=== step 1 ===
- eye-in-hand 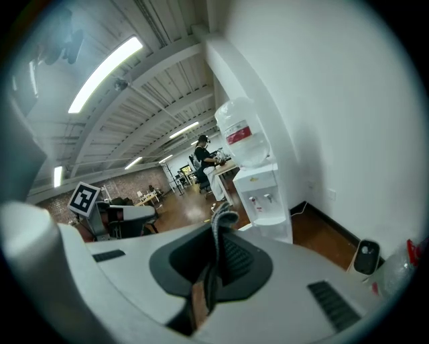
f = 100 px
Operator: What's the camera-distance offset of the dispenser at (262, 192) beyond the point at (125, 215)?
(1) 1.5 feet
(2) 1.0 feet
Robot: (1) 1.5 feet
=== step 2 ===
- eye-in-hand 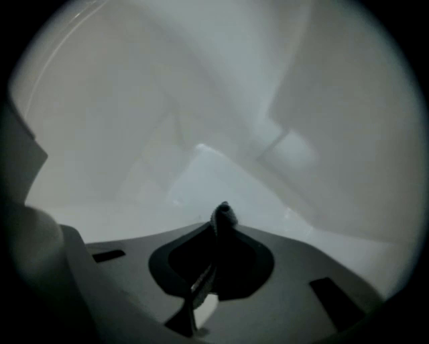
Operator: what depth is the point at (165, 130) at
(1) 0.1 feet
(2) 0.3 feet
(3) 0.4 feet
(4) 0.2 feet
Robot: (3) 0.4 feet
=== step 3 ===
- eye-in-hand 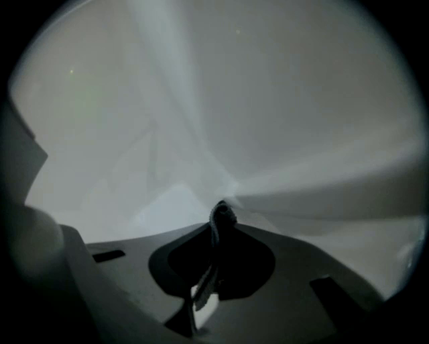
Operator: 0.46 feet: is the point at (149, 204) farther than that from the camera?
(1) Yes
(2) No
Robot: (2) No
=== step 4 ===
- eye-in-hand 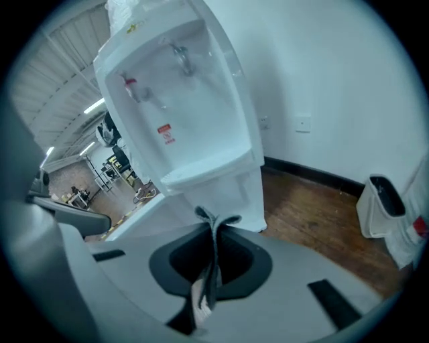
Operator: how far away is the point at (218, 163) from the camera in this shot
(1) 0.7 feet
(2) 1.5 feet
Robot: (1) 0.7 feet
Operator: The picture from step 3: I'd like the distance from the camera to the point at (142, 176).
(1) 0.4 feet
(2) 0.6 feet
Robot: (1) 0.4 feet
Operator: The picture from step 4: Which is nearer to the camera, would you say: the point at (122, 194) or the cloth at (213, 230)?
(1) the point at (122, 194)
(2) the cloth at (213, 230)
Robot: (2) the cloth at (213, 230)
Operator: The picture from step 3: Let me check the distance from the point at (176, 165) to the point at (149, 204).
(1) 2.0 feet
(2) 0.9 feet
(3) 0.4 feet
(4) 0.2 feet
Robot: (4) 0.2 feet
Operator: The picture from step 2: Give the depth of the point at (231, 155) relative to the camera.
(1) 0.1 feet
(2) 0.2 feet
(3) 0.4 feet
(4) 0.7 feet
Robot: (3) 0.4 feet
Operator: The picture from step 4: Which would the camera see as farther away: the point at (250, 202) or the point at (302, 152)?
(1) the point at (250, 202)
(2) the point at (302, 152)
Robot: (2) the point at (302, 152)
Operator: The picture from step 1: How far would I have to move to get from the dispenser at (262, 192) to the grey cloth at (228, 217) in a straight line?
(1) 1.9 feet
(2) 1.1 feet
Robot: (1) 1.9 feet
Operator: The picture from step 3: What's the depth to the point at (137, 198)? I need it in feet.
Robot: 0.3 feet
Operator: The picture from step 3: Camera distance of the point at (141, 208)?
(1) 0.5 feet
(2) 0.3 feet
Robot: (2) 0.3 feet
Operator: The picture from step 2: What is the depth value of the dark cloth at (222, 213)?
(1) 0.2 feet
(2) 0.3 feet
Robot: (2) 0.3 feet
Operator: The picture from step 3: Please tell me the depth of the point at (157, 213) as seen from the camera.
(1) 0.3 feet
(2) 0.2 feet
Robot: (1) 0.3 feet
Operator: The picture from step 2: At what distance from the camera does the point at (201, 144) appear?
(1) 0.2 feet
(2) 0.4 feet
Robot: (2) 0.4 feet
